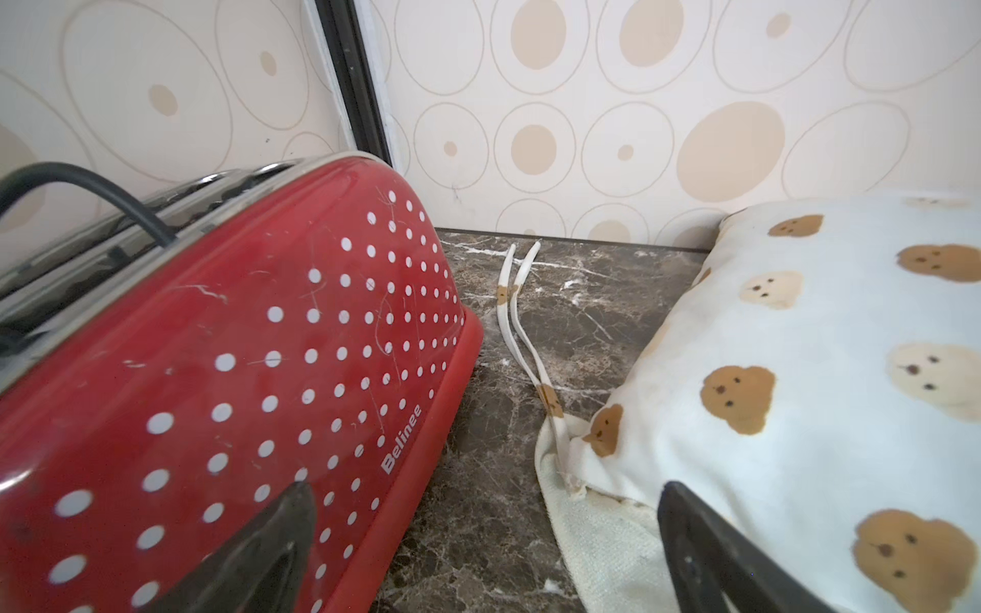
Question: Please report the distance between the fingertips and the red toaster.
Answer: 103 mm.

